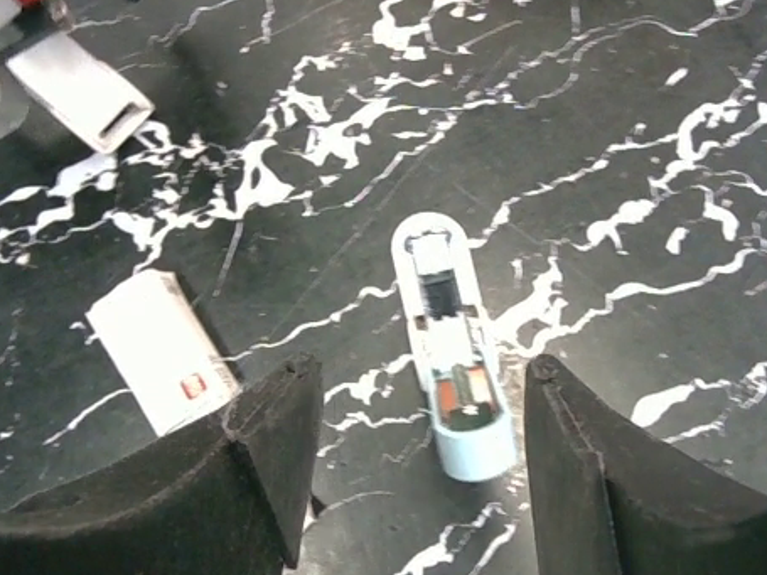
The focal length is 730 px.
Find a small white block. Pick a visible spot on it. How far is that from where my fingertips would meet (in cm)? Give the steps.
Where the fingertips would meet: pixel (417, 369), depth ≈ 14.9 cm
Small white block: pixel (164, 351), depth ≈ 25.5 cm
Forward = object depth − fingertip depth = 25.5 − 14.9 = 10.6 cm
Right of the fingertips ≈ -9.4 cm
Down from the fingertips ≈ 0.7 cm
Distance = √(forward² + right² + down²) = √(10.6² + (-9.4)² + 0.7²) = 14.2 cm
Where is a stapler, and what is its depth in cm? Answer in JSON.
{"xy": [452, 368], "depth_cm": 25.2}
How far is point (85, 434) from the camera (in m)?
0.268
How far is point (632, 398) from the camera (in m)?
0.272
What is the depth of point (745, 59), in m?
0.300
